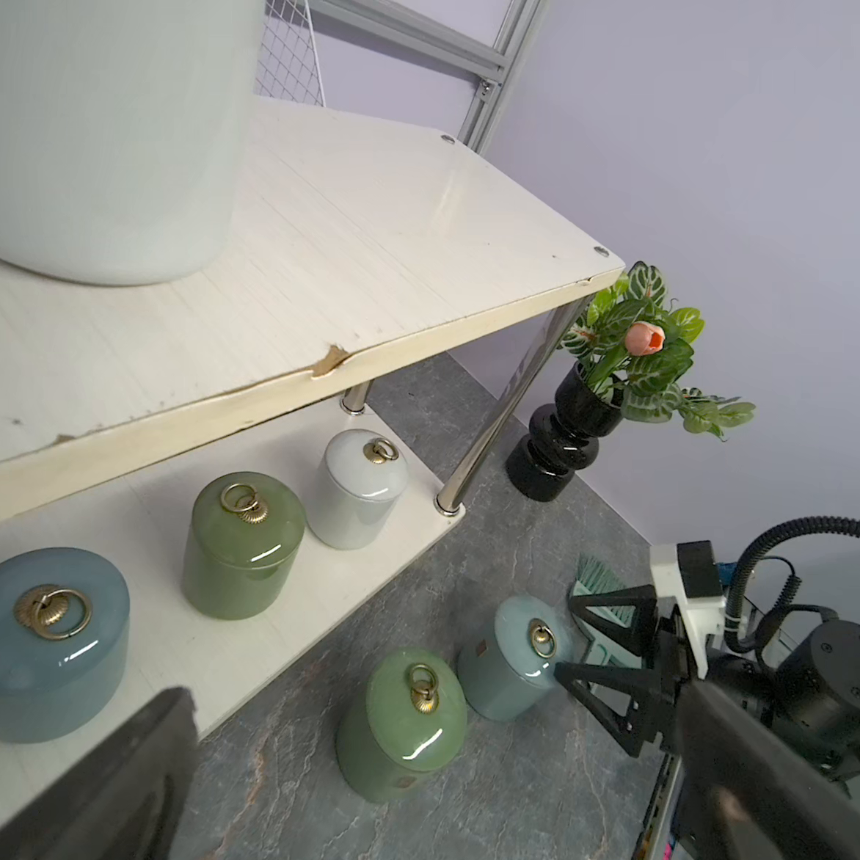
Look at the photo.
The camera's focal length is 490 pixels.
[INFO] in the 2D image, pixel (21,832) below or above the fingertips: Below.
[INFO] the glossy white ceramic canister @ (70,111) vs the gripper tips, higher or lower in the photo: Higher.
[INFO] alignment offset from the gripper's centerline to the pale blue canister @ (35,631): 189 mm left, then 99 mm down.
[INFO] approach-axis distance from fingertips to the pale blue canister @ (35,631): 111 mm.
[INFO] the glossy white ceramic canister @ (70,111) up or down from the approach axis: Up.
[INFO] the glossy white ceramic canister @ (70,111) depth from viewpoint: 98 mm.
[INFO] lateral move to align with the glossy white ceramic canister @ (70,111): 71 mm left.
